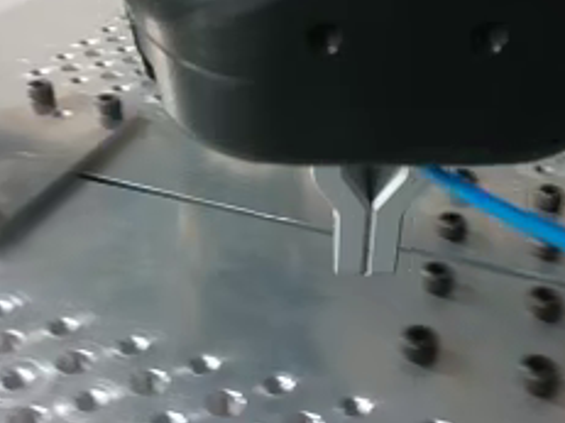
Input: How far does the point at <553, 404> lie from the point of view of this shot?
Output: ~0.182 meters.
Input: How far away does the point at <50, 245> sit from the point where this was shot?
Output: ~0.231 meters.
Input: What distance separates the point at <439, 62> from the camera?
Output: ~0.079 meters.
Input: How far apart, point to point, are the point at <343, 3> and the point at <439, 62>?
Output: ~0.013 meters.
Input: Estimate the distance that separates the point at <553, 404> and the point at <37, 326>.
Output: ~0.135 meters.
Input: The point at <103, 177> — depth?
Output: ~0.265 meters.
